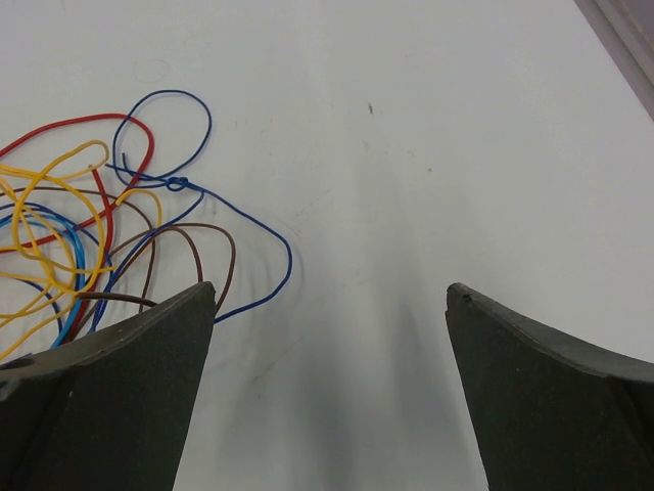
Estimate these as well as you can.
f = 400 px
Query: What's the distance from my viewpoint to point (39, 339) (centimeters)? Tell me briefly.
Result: The estimated depth of point (39, 339) from the camera is 21.3 centimeters.
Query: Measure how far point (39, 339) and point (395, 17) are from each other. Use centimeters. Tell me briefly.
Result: Point (395, 17) lies at a distance from point (39, 339) of about 32.8 centimeters.
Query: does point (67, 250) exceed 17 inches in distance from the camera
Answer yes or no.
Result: No
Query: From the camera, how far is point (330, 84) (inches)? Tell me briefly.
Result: The depth of point (330, 84) is 11.2 inches.
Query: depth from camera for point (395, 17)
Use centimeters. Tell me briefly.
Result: Point (395, 17) sits 31.5 centimeters from the camera.
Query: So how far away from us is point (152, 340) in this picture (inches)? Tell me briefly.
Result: Looking through the camera, point (152, 340) is about 3.9 inches away.
